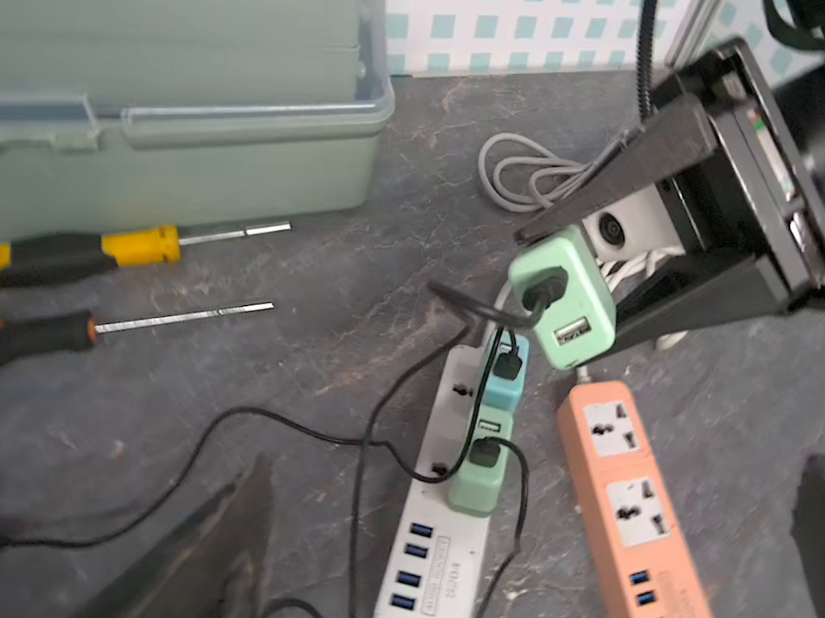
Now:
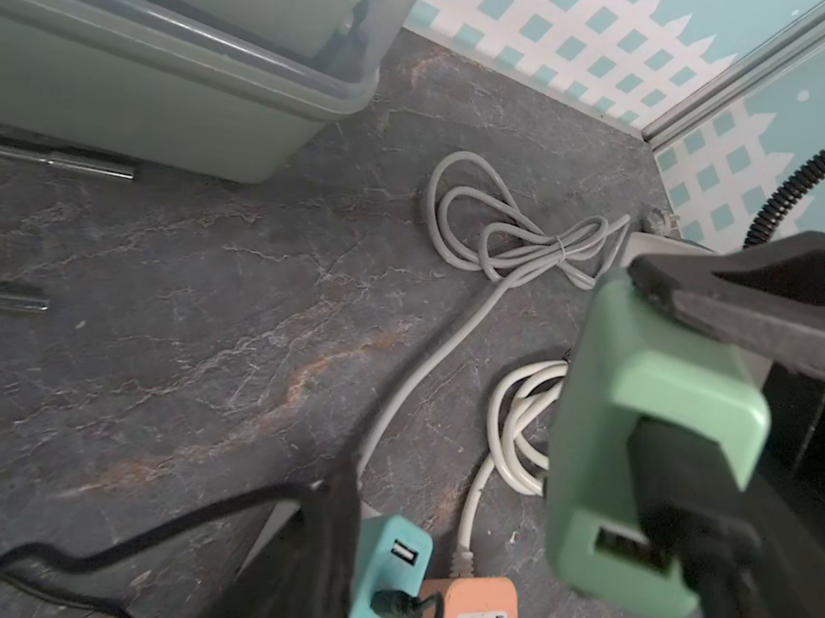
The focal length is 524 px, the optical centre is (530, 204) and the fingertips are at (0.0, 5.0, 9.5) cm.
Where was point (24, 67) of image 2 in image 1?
[215, 175]
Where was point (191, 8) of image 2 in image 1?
[278, 100]
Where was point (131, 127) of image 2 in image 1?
[278, 192]
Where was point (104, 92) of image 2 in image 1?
[255, 172]
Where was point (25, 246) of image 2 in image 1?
[252, 281]
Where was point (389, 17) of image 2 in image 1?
[379, 50]
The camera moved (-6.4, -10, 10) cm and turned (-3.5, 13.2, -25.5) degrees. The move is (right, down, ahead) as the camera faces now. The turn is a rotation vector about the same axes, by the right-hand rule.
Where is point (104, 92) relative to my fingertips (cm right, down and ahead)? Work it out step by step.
In image 1: (255, 172)
Lens distortion: small
With the camera's turn undone = (255, 172) rotated by (3.5, -13.2, 25.5) degrees = (134, -33)
Shift in y = -33 − 92 = -125 px
Pixels from centre = -33 − 204 = -237 px
Depth = (focal length × move down − pixels from centre × move ahead) / shift = (524 × (-10) − (-237) × 10) / (-125) = (-5240 − (-2370)) / (-125) = -2870 / (-125) = 23.0 cm
Right of the camera ≈ -18.8 cm
Down from the camera ≈ -4.6 cm
Offset = (right, down, depth) − fingertips = (-18.8, -4.6, 23.0) − (0.0, 5.0, 9.5) = (-18.8, -9.6, 13.5) cm
If I closed now, would that point be between the fingertips? no
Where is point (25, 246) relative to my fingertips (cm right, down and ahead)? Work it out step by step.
In image 1: (252, 281)
Lens distortion: small
With the camera's turn undone = (252, 281) rotated by (3.5, -13.2, 25.5) degrees = (76, 81)
Shift in y = 81 − 246 = -165 px
Pixels from centre = 81 − 204 = -123 px
Depth = (focal length × move down − pixels from centre × move ahead) / shift = (524 × (-10) − (-123) × 10) / (-165) = (-5240 − (-1230)) / (-165) = -4010 / (-165) = 24.3 cm
Right of the camera = (x − centre x) × depth / focal length = (25 − 530) × 24.3 / 524 = -23.4 cm
Down from the camera = (y − centre y) × depth / focal length = (246 − 204) × 24.3 / 524 = 1.9 cm
Offset = (right, down, depth) − fingertips = (-23.4, 1.9, 24.3) − (0.0, 5.0, 9.5) = (-23.4, -3.1, 14.8) cm
If I closed now, would that point be between the fingertips? no
